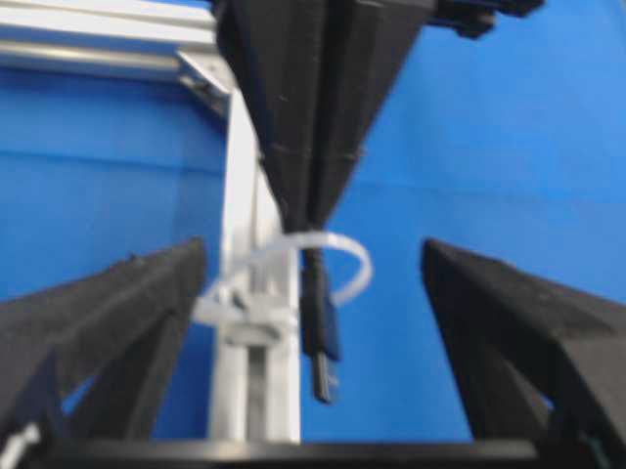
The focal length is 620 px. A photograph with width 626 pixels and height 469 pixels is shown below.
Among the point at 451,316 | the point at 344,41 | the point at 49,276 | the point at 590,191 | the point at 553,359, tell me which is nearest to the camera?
the point at 553,359

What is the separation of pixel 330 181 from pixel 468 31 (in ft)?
0.277

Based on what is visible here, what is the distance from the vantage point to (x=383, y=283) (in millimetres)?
277

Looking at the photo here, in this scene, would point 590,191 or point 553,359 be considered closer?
point 553,359

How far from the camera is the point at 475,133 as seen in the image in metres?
0.349

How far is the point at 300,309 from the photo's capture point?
18.1 centimetres

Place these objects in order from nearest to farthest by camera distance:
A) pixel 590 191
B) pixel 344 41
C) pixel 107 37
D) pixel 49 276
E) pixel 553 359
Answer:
pixel 553 359
pixel 344 41
pixel 49 276
pixel 107 37
pixel 590 191

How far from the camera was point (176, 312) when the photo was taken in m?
0.138

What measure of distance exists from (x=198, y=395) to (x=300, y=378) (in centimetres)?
4.0

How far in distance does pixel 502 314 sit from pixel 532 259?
8.32 inches

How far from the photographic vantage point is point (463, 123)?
0.352 meters

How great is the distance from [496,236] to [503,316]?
21.2 centimetres

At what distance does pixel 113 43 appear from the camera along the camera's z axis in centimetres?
31.1

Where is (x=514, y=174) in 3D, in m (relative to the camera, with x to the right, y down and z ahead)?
(0.115, -0.030, 0.335)

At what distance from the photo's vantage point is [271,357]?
224 millimetres

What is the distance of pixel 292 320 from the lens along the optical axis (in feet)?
0.732

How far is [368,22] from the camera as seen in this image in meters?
0.175

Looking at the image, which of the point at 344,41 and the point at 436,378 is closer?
the point at 344,41

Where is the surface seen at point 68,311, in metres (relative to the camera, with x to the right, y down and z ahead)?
(-0.035, 0.012, 0.092)

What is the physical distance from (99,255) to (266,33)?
133mm

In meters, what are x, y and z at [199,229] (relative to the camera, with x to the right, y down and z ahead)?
(-0.046, -0.001, 0.278)

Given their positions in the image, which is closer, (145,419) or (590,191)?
(145,419)

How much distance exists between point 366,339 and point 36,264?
0.139 m
